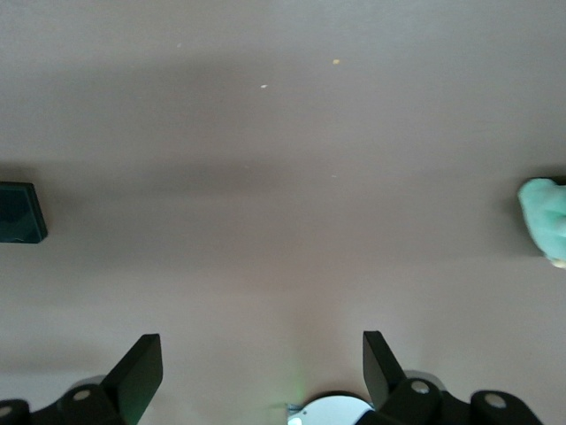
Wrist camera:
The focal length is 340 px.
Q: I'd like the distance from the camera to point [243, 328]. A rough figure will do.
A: Point [243, 328] sits about 22 inches away.
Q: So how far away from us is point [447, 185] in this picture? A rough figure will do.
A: The depth is 17 inches.
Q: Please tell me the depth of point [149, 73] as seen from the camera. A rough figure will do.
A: About 15 inches.
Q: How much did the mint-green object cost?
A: The photo can't tell me its price.
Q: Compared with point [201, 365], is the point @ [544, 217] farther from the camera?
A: No
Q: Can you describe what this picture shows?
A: A robot's dark gripper fingers reach in from the bottom over a plain greyish surface, with a dark object at the left edge, a mint-green object at the right edge and a pale rounded object at the bottom.
